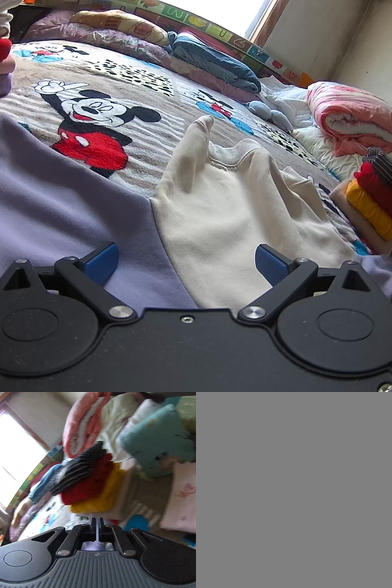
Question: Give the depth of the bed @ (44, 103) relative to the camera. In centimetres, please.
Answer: 24.7 centimeters.

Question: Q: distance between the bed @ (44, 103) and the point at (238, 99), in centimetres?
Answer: 103.6 centimeters.

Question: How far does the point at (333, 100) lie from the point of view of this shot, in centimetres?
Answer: 80.0 centimeters.

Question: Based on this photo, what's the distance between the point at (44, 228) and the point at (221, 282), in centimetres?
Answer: 13.0 centimeters.

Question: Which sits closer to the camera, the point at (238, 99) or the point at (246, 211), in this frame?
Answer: The point at (246, 211).

